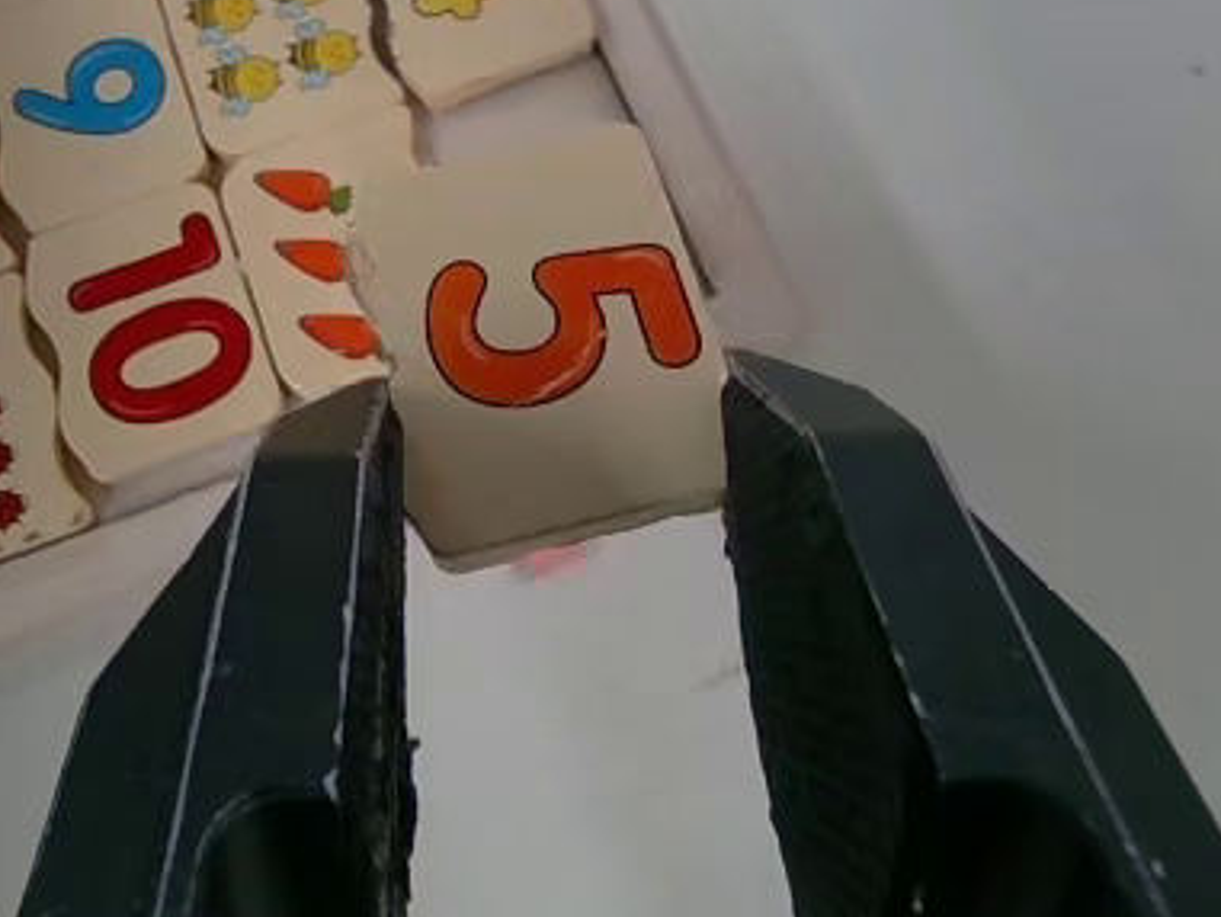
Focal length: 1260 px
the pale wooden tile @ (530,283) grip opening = 2.5 cm
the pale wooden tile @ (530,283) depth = 10.3 cm
